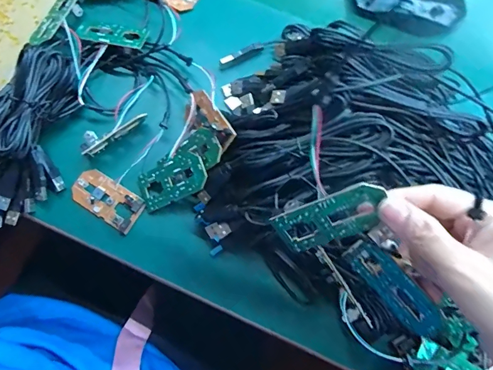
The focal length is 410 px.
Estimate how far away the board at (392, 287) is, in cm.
27.8
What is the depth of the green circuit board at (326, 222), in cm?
25.5
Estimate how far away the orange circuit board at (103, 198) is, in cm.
38.7
